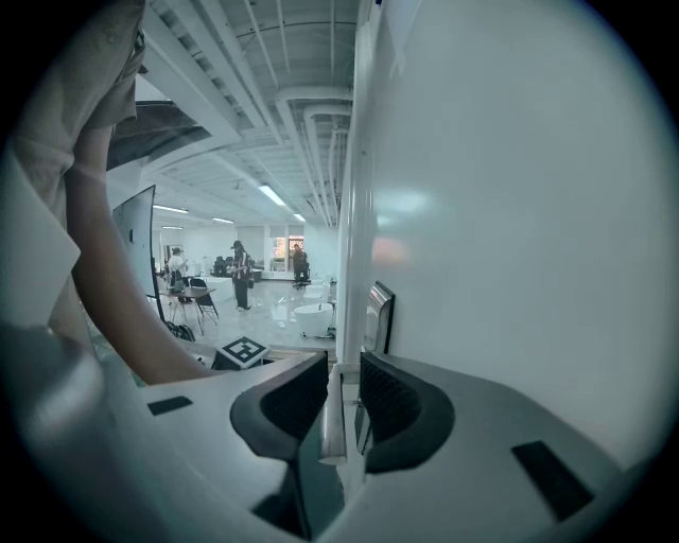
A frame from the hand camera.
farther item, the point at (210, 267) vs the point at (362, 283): the point at (210, 267)
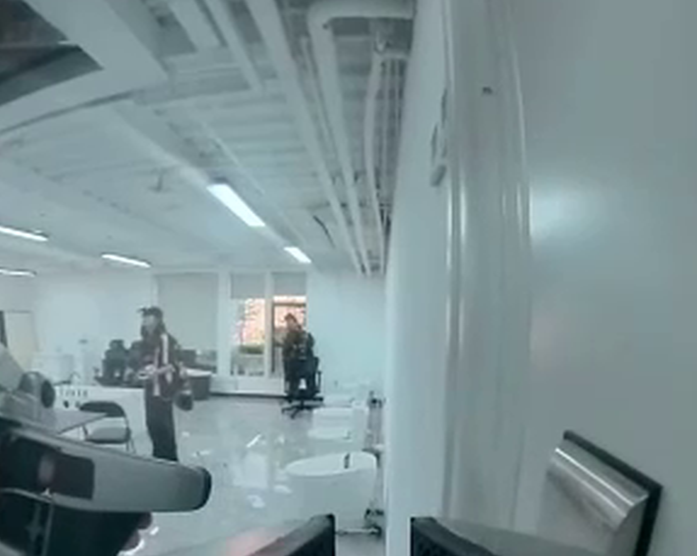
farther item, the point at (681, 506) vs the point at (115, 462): the point at (115, 462)
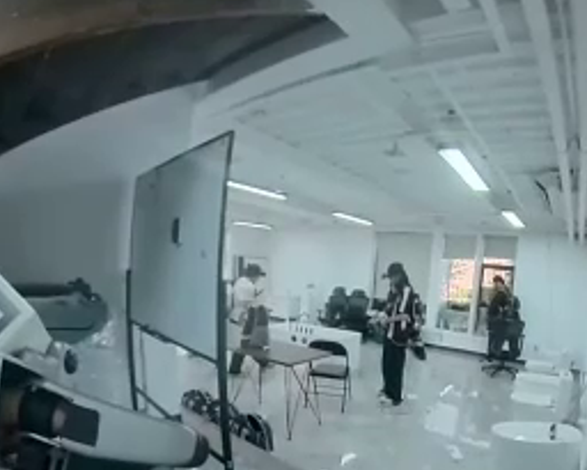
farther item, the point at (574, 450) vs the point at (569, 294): the point at (569, 294)
